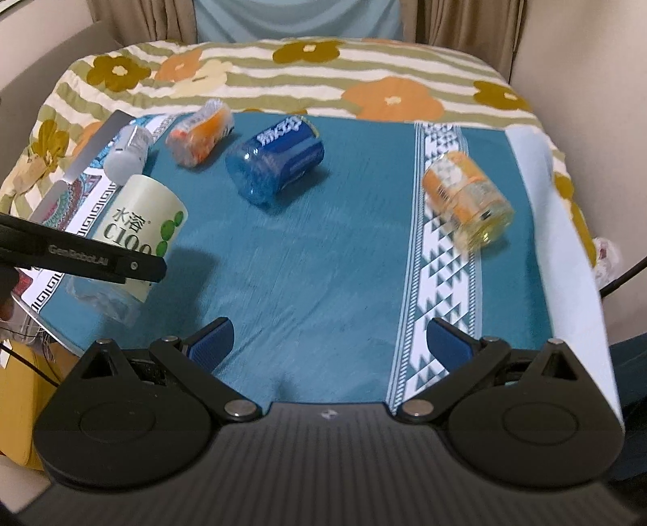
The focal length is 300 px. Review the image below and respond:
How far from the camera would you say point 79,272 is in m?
0.117

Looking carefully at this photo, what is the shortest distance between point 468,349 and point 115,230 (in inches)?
8.63

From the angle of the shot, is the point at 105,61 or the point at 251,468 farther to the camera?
the point at 105,61

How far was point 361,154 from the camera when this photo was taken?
34.4 centimetres

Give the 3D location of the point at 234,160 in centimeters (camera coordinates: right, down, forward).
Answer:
(-8.9, -8.5, 27.2)

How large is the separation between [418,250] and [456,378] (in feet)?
0.684

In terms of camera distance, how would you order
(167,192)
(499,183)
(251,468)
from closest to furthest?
(251,468)
(167,192)
(499,183)

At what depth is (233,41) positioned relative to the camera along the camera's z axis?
1.341 m

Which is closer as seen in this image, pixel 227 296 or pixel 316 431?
pixel 316 431

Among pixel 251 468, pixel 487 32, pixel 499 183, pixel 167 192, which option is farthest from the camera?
pixel 487 32

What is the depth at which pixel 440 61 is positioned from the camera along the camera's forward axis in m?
0.903

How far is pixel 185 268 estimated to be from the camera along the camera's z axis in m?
0.267

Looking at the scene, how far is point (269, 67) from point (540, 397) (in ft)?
3.626

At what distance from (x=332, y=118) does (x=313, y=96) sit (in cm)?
45.7

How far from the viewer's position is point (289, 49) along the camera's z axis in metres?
0.961

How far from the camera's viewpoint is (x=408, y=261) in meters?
0.260

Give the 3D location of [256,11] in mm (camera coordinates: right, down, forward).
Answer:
(-368, -1237, 1180)

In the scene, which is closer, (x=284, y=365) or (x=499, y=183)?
(x=284, y=365)

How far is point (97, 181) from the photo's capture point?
1.189 ft

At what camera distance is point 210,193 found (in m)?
0.322

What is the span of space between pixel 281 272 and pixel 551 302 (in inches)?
8.98

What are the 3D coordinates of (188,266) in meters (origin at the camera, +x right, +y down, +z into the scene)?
(-0.133, 0.016, 0.269)

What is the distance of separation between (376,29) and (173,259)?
59.86 inches
